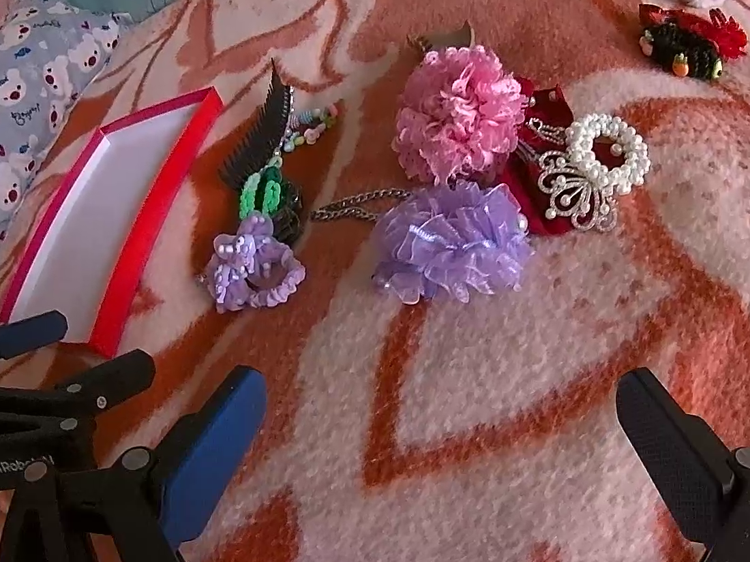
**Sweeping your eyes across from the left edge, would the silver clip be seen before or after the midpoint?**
after

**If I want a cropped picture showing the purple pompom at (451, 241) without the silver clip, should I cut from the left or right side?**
right

